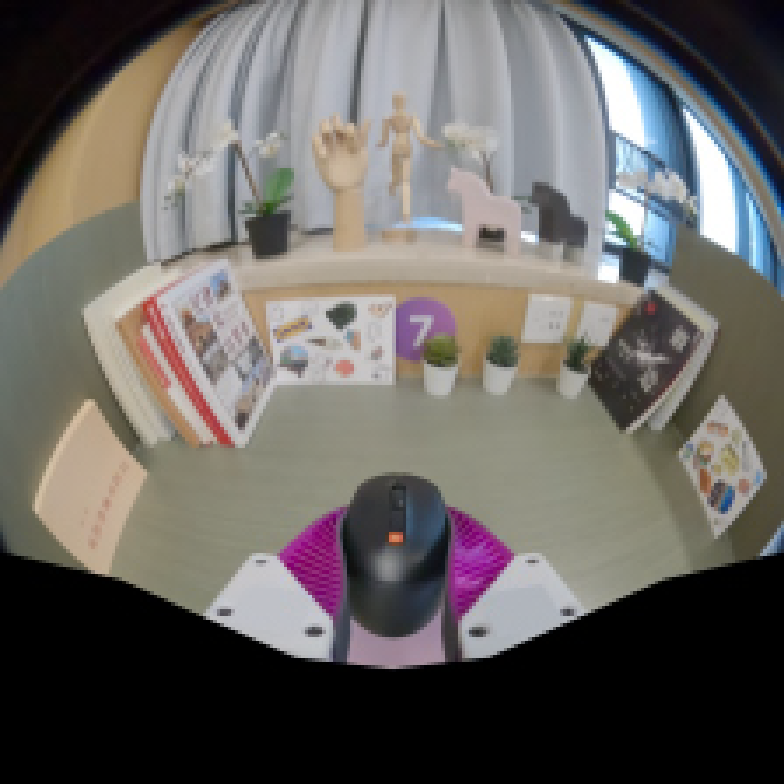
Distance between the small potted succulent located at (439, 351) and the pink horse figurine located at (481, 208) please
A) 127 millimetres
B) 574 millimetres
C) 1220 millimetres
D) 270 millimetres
D
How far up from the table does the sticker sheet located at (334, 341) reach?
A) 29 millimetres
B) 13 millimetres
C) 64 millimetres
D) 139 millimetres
D
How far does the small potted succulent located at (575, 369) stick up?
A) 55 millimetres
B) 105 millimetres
B
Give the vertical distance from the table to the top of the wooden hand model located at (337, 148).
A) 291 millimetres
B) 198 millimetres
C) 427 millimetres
C
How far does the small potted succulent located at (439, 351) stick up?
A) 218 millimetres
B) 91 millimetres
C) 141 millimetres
B
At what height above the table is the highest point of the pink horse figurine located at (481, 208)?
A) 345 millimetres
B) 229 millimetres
A
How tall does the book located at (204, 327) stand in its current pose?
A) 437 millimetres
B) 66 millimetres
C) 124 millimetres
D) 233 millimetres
D
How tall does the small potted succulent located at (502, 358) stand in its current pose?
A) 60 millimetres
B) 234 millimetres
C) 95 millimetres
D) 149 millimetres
C
